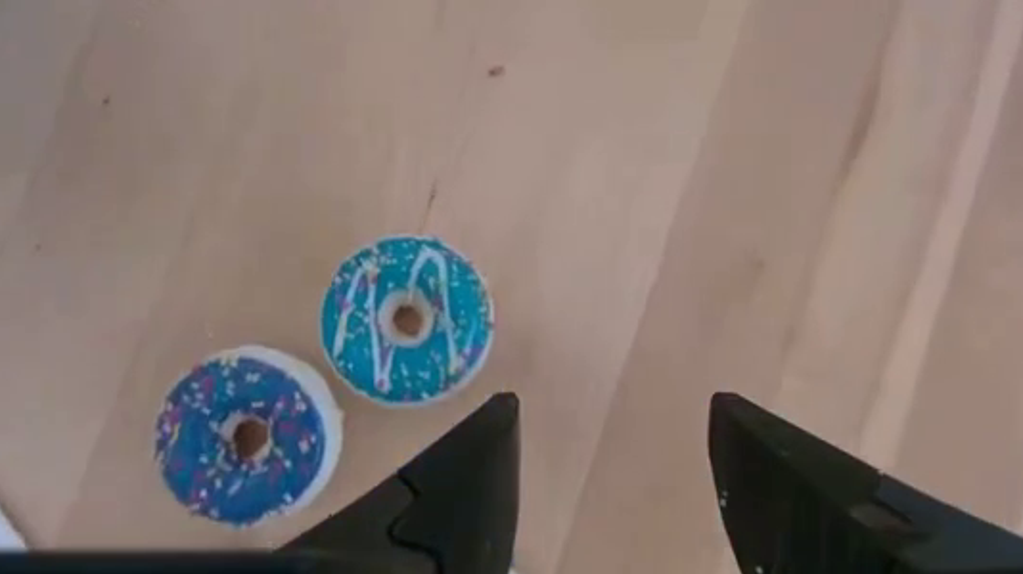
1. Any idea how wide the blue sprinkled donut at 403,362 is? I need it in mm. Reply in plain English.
The width across the blue sprinkled donut at 403,362 works out to 47 mm.
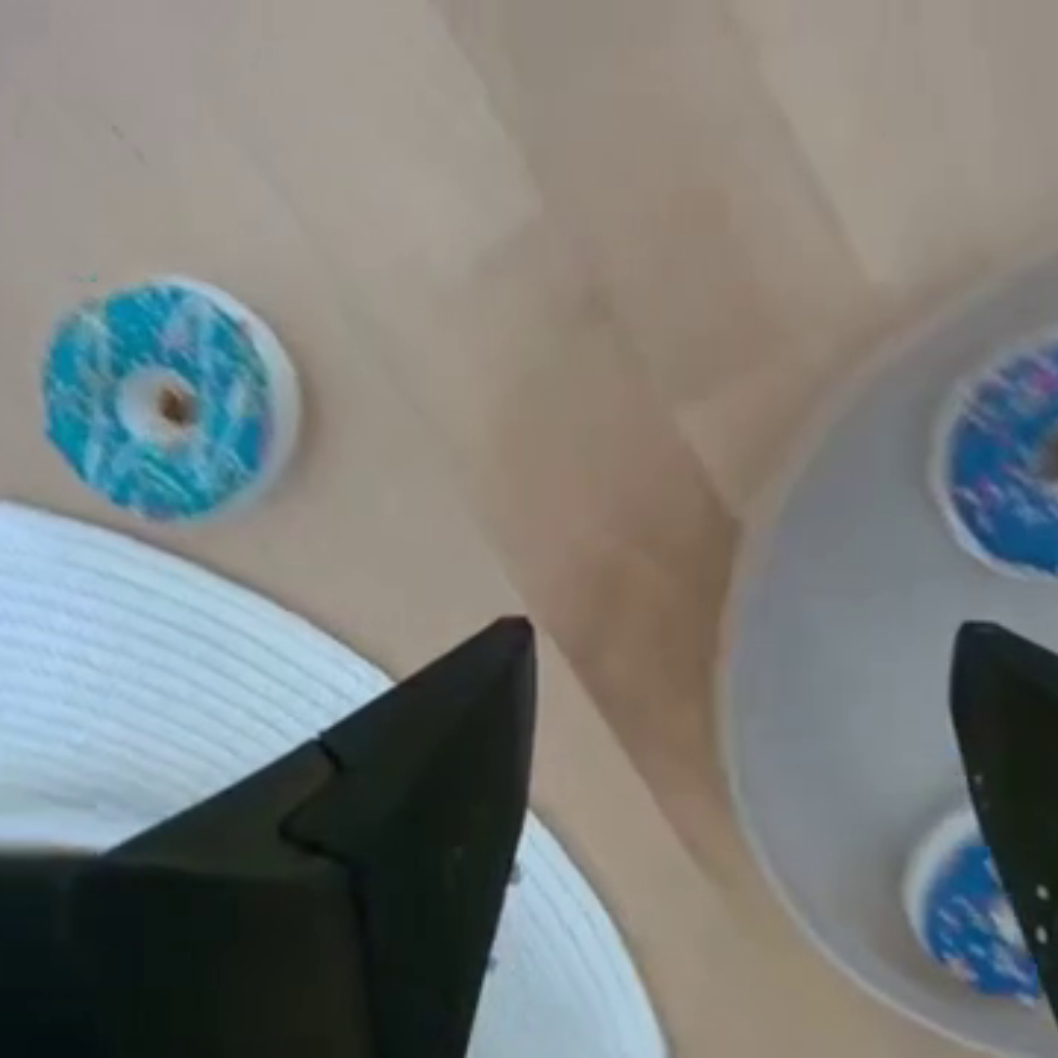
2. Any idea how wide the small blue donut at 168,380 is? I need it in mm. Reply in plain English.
The width across the small blue donut at 168,380 works out to 48 mm.
